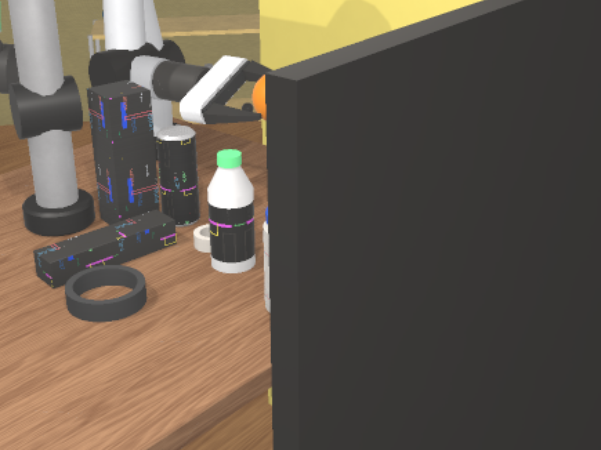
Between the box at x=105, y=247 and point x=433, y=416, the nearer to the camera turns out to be point x=433, y=416.
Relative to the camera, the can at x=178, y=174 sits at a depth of 122.5 cm.
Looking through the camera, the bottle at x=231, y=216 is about 110.7 cm away.
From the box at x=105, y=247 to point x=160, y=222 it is 8.6 cm.
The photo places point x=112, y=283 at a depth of 111.4 cm.
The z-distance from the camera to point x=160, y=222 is 119.0 cm.
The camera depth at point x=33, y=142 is 120.0 cm.
